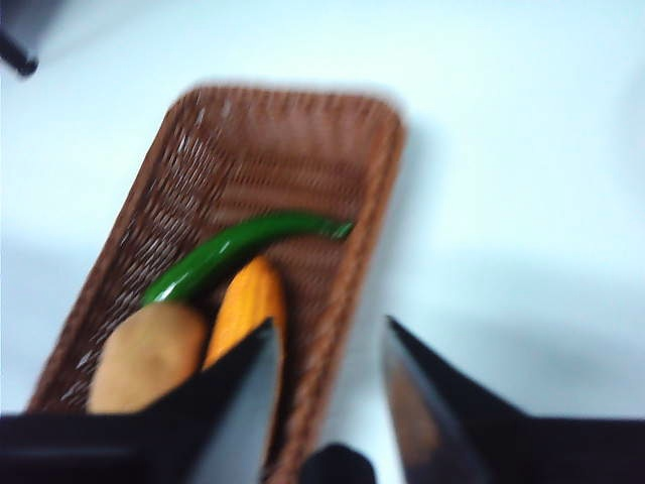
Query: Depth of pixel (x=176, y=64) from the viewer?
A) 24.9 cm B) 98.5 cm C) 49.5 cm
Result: C
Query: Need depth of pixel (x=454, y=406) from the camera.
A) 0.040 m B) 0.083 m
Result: B
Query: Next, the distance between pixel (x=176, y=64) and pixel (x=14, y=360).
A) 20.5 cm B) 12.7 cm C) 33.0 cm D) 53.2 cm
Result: C
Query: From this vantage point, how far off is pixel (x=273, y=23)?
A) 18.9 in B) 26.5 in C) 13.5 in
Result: A
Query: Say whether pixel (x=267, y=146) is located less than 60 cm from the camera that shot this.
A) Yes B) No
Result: A
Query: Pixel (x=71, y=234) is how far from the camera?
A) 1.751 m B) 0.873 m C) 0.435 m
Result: C
